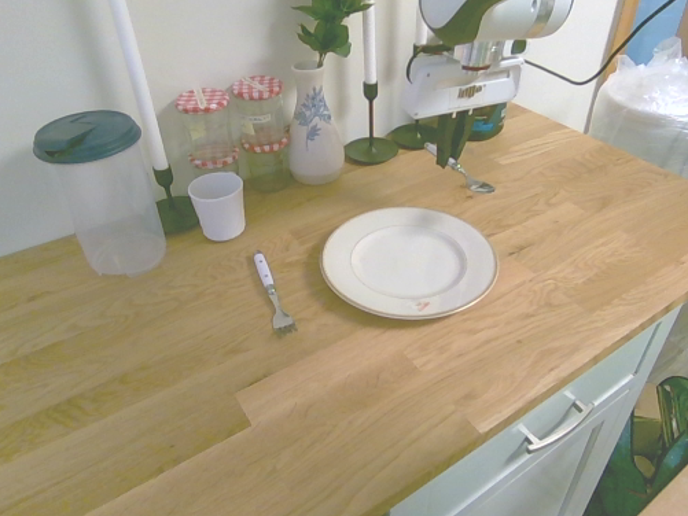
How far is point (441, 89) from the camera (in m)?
0.745
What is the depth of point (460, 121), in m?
0.813
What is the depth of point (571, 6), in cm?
61.3
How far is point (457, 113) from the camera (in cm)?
79.6
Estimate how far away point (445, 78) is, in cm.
74.0
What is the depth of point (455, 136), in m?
0.821
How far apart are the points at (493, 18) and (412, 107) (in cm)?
18.3
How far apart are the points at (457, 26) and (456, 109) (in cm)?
20.9
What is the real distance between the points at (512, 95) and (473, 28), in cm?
26.9
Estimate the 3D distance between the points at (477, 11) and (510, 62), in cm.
23.5
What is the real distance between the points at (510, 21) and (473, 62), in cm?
12.9
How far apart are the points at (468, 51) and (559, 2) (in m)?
0.137
